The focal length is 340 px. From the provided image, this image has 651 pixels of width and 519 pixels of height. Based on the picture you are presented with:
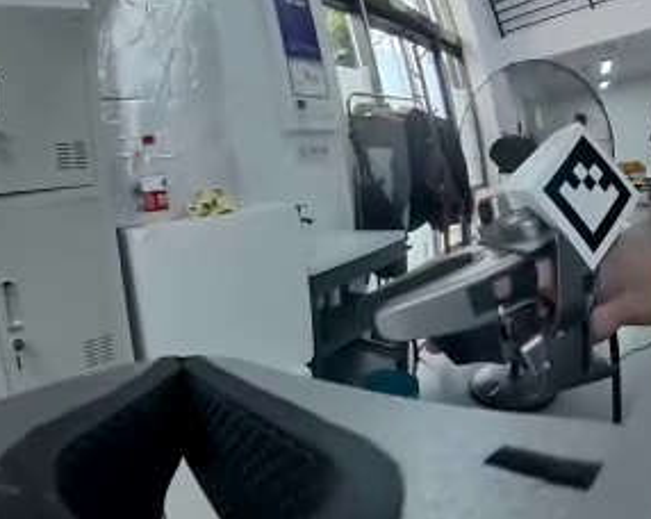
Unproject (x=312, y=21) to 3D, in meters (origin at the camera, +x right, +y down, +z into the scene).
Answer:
(0.025, -1.340, 1.751)

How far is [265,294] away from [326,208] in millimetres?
1011

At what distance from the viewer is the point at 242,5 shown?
1385mm

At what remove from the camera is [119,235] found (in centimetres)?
70.6

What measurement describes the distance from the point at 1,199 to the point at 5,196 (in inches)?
0.42

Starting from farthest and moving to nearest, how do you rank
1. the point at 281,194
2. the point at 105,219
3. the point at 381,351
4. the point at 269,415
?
1. the point at 381,351
2. the point at 281,194
3. the point at 105,219
4. the point at 269,415

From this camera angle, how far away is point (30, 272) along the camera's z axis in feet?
1.721

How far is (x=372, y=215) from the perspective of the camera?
2053 mm

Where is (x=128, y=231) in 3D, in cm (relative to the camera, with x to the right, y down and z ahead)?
(-43.9, -5.4, 69.4)

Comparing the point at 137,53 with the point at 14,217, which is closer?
the point at 14,217

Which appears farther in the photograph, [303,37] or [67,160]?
[303,37]

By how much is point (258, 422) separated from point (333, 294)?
1.758m

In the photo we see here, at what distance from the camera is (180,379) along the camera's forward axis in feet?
0.334

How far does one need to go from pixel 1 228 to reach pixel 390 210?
1876mm

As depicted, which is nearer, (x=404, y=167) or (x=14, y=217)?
(x=14, y=217)

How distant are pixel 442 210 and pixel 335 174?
25.07 inches

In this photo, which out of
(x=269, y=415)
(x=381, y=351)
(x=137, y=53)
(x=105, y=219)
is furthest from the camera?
(x=381, y=351)

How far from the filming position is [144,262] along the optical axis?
680 millimetres

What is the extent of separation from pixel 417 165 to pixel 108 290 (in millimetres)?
1754

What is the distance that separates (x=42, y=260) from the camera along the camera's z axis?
541 millimetres

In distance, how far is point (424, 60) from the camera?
3.538 m

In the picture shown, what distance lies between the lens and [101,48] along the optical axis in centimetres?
63.6

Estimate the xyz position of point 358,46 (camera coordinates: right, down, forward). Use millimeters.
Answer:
(379, -1685, 2609)
